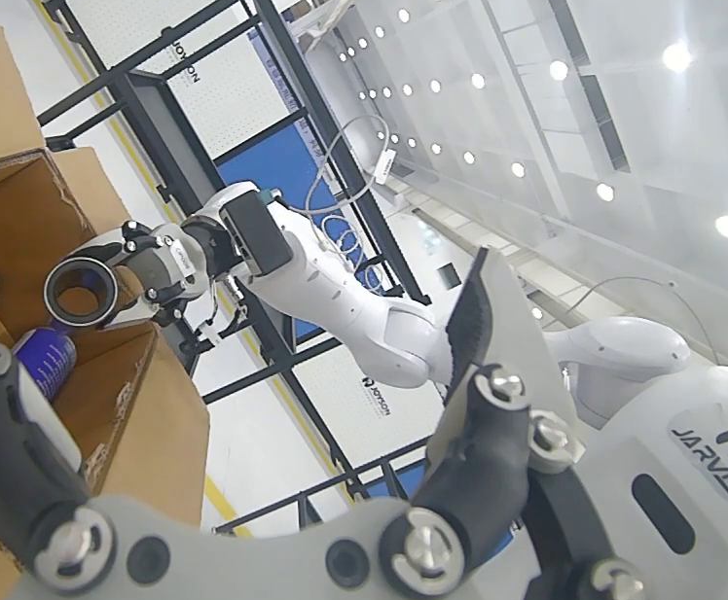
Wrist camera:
In terms of distance to the camera, between point (344,12) and point (703,199) the larger belongs to point (344,12).
In terms of distance to the camera, between point (306,132) and point (648,434) the larger belongs to point (306,132).
Measured from the camera, point (559,16) is 4.97 m away.
Relative to the camera, point (492,51) sits at a depth of 5.63 m.
Point (685,191) has a depth from the camera of 5.26 m.
In the real scene, point (344,12) and point (685,191) are separated by 4.49 m, point to point.
